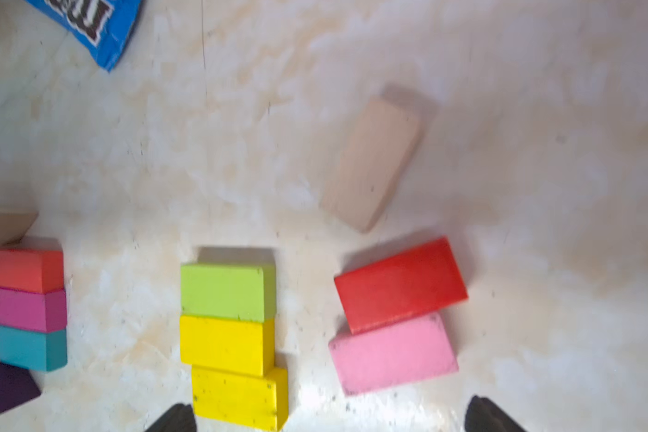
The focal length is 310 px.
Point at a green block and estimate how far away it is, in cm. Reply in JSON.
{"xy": [221, 290], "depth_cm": 19.0}
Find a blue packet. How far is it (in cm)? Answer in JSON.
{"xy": [91, 3], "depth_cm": 20.9}
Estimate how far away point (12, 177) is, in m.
0.269
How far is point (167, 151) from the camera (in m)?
0.216
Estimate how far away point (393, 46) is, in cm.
16.6
